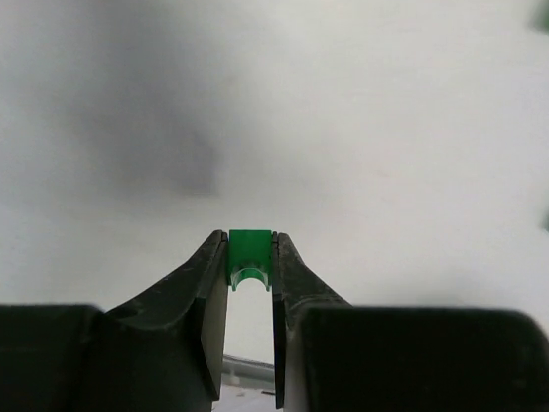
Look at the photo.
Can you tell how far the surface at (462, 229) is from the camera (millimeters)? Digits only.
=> 275
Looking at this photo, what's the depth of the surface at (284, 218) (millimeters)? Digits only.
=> 234
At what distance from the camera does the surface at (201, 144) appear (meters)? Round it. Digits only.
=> 0.19
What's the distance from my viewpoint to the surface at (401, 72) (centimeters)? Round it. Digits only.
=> 18
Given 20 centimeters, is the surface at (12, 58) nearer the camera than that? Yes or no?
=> yes
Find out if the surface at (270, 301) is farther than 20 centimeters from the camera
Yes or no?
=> no
